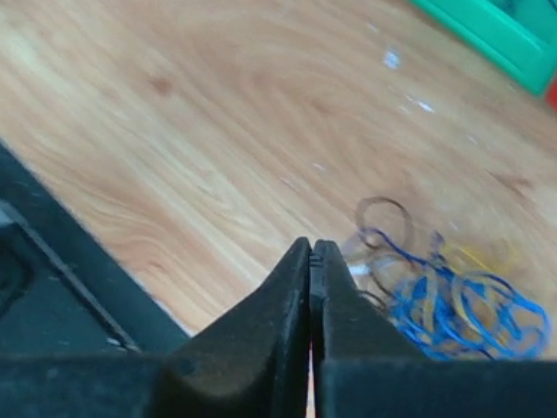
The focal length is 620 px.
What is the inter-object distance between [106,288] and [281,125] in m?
0.173

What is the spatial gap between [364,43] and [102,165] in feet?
0.698

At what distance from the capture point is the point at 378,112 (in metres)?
0.396

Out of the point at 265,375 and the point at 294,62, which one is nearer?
the point at 265,375

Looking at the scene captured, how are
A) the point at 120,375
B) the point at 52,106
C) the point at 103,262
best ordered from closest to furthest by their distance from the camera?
the point at 120,375
the point at 103,262
the point at 52,106

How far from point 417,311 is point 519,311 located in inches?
2.27

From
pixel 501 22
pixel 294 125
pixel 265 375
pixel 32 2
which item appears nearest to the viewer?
pixel 265 375

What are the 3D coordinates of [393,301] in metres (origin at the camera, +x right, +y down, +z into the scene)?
(0.069, 0.055, 0.366)

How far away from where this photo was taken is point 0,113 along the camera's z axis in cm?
52.0

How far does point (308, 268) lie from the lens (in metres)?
0.122

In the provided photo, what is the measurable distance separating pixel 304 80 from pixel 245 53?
0.053 meters

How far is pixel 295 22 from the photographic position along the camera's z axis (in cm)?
43.4

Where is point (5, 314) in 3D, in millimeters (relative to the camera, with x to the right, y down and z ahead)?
(-196, 75, 472)

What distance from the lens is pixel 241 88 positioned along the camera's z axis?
0.440m

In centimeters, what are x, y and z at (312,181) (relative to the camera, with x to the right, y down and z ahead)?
(2.4, -1.9, 40.4)

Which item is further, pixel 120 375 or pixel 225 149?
pixel 225 149

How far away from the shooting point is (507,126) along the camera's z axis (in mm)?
363

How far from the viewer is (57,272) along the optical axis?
18.64 inches

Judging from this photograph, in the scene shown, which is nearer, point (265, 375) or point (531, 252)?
point (265, 375)

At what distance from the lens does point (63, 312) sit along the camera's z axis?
45.6 cm

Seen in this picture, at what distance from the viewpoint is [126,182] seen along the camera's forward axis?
0.460 metres

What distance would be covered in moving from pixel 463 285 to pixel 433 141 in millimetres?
92

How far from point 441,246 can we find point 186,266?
171 mm
